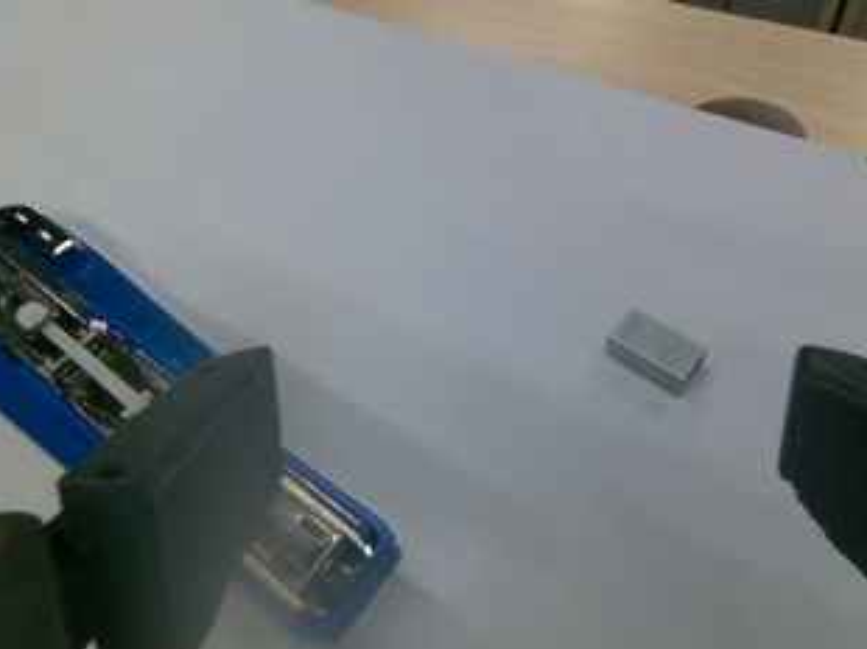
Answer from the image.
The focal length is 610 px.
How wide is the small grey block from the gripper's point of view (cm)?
1.5 centimetres
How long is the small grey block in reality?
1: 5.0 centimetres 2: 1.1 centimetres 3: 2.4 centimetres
3: 2.4 centimetres
